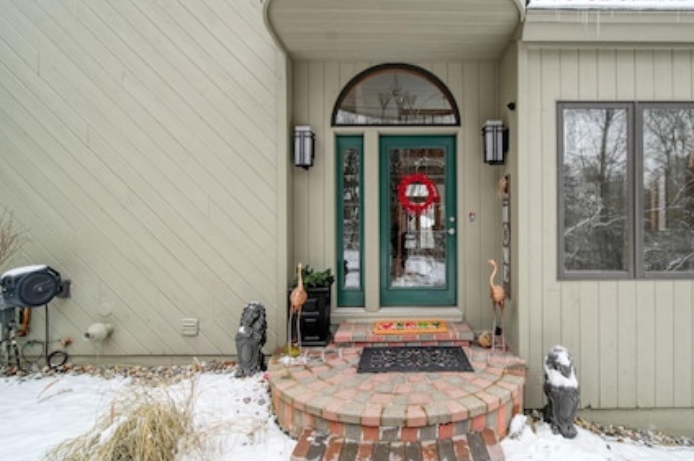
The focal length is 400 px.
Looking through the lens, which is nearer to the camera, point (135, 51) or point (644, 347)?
point (644, 347)

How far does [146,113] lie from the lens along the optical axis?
408cm

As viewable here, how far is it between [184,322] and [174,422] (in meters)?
1.71

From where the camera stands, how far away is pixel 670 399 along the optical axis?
2.88 meters

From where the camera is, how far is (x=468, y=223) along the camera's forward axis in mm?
3824

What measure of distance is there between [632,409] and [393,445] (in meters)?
2.16

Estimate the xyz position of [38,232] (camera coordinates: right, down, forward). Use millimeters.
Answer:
(-2814, 6, 4254)

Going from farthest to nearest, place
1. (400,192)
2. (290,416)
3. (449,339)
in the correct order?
(400,192)
(449,339)
(290,416)

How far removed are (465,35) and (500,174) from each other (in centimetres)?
131

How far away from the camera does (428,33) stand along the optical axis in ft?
10.6

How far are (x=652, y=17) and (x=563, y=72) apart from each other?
76cm

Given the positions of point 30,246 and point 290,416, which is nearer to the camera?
point 290,416

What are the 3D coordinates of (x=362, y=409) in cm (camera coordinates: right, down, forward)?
(12, 107, 244)

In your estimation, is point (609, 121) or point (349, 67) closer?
point (609, 121)

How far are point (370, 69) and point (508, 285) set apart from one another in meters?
2.48

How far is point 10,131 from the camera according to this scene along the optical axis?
4250mm

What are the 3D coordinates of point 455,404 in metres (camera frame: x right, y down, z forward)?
(0.69, 1.07, 2.40)

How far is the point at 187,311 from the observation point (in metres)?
4.08

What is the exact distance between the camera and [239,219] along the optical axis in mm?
3977

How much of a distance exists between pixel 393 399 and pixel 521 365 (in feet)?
3.56

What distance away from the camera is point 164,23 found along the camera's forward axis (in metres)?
4.05

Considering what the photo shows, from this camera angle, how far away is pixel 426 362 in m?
3.07

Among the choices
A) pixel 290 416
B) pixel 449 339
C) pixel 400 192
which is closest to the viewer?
pixel 290 416
